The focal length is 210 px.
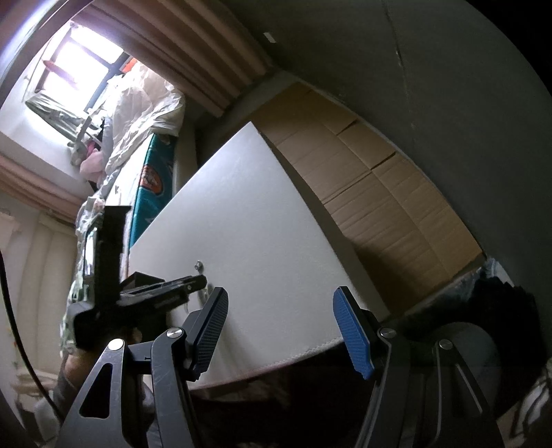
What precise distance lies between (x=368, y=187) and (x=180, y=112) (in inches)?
43.49

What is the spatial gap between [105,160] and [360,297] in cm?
197.6

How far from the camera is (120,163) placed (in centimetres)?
102.7

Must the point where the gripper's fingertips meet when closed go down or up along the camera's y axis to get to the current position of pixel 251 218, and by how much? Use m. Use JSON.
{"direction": "up", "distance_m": 0.059}

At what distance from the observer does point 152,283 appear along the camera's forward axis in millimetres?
294

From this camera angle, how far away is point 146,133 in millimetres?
888

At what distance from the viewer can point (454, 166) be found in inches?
14.43

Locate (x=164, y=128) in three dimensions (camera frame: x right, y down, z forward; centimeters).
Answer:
(-60.3, -58.0, 90.5)

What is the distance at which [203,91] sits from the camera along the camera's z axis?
113.5 cm

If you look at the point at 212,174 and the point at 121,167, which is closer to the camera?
the point at 212,174

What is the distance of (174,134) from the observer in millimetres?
963

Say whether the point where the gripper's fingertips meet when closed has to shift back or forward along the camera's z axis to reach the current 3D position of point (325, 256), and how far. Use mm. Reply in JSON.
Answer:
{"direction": "forward", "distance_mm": 52}

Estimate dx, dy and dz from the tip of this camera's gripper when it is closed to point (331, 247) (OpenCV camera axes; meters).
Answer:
(0.045, -0.028, 0.052)

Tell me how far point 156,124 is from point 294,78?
36.07 inches

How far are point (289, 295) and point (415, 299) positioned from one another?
453 millimetres

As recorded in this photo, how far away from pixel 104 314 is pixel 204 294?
0.482ft

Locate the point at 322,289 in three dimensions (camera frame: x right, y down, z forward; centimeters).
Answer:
(3.7, 4.3, 17.3)

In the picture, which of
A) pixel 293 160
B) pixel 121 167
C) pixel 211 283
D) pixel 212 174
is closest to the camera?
pixel 211 283

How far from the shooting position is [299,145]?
33.84 inches

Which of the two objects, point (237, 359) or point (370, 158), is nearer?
point (237, 359)

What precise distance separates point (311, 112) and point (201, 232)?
0.899 metres

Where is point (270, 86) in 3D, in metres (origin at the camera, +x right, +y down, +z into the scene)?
(-0.053, -1.067, 1.230)

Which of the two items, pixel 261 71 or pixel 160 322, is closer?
pixel 160 322

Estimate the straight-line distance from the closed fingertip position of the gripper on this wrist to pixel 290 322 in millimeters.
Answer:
63

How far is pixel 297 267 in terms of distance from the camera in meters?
0.193

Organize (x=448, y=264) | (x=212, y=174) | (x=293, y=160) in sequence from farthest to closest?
(x=293, y=160) → (x=448, y=264) → (x=212, y=174)

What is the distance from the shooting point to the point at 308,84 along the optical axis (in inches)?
39.90
